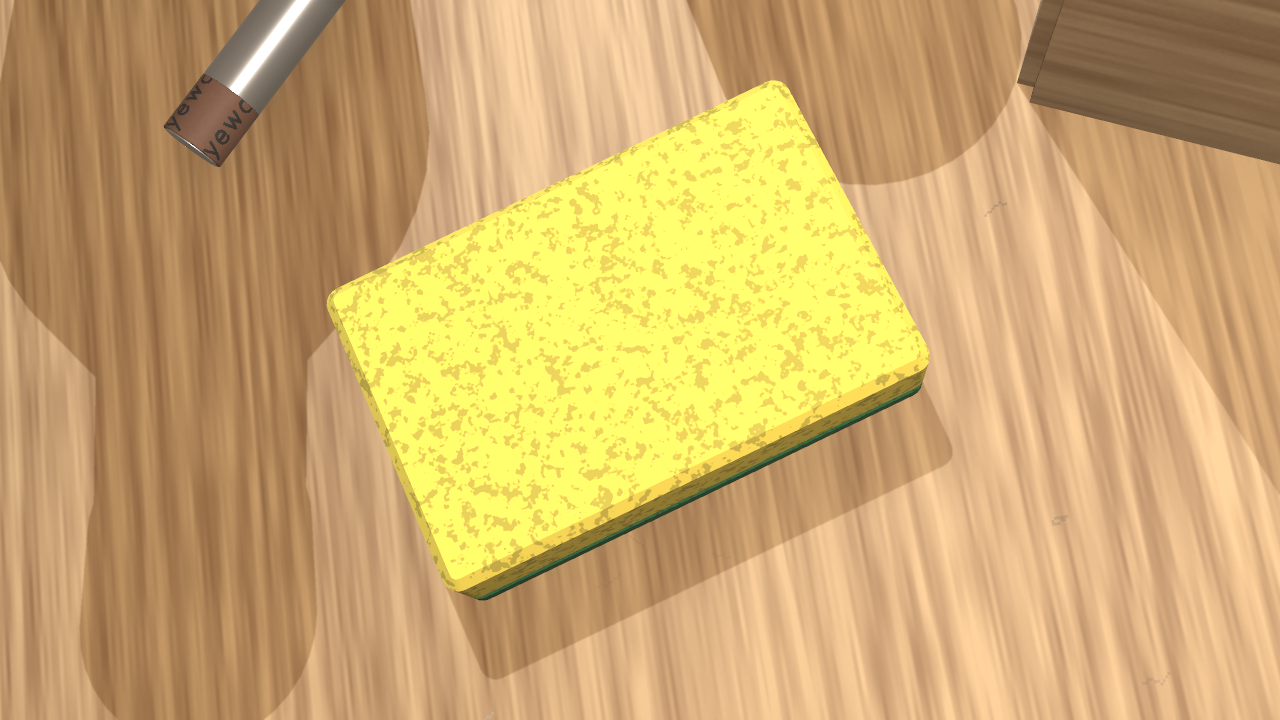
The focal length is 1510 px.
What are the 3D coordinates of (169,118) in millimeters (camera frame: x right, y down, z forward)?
(-100, -51, 321)

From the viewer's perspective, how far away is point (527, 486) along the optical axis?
0.281 m

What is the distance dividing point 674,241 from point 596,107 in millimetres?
50

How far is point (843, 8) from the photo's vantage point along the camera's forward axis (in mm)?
323

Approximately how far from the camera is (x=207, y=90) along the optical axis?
319mm

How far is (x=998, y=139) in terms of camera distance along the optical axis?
1.024 ft

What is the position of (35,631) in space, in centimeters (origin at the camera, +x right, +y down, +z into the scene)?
(-12.4, 5.6, 31.1)

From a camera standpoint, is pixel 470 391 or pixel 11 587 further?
pixel 11 587

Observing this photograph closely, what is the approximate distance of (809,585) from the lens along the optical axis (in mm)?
295

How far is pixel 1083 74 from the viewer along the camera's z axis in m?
0.294

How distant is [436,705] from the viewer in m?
0.298

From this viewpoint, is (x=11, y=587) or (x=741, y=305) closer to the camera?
(x=741, y=305)

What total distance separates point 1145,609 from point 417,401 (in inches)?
5.66

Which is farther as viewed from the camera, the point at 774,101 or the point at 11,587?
the point at 11,587

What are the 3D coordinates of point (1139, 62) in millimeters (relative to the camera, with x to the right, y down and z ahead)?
(93, -55, 282)

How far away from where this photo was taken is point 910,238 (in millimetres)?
309

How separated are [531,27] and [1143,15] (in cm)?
13.0

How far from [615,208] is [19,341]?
0.136 meters

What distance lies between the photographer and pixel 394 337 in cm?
29.1

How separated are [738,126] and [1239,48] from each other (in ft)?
0.298

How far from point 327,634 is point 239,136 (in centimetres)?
10.8
